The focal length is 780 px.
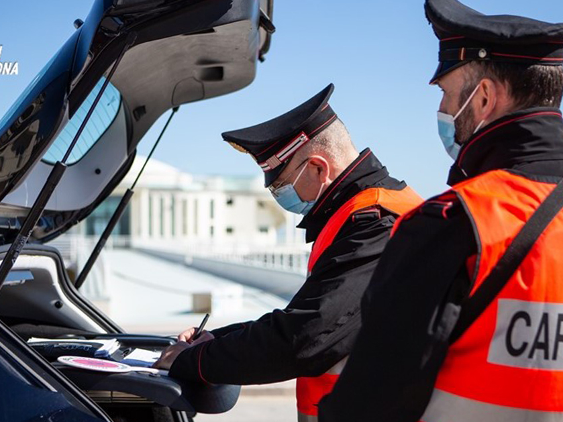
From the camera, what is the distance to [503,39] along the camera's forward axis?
5.54 feet

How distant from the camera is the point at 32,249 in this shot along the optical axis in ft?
9.95

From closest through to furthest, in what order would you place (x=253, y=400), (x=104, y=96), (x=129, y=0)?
(x=129, y=0) < (x=104, y=96) < (x=253, y=400)

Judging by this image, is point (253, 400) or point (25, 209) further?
point (253, 400)

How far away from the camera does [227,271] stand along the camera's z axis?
2868cm

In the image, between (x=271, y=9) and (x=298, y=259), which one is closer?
(x=271, y=9)

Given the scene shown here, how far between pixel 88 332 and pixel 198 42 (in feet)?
4.40

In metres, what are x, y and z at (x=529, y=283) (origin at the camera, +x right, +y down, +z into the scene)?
(0.49, 0.14, 1.52)

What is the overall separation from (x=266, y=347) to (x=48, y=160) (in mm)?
1544

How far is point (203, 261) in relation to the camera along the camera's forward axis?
33479 millimetres

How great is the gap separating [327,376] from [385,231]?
1.57 feet

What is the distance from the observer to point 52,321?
327 cm

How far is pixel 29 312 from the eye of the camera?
3.24m

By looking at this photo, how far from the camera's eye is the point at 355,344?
1637 millimetres

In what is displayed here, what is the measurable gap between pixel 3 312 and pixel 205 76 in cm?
128

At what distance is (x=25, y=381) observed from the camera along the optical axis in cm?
207

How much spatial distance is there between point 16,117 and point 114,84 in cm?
77

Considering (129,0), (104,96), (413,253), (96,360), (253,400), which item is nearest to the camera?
(413,253)

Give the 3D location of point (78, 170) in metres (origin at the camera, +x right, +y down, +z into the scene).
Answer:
(-0.87, -0.17, 3.35)

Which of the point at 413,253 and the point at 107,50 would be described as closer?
the point at 413,253

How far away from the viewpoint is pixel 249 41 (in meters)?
2.78

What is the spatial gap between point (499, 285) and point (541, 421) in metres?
0.29

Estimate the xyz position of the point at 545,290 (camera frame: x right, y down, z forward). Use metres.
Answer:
(0.52, 0.16, 1.53)
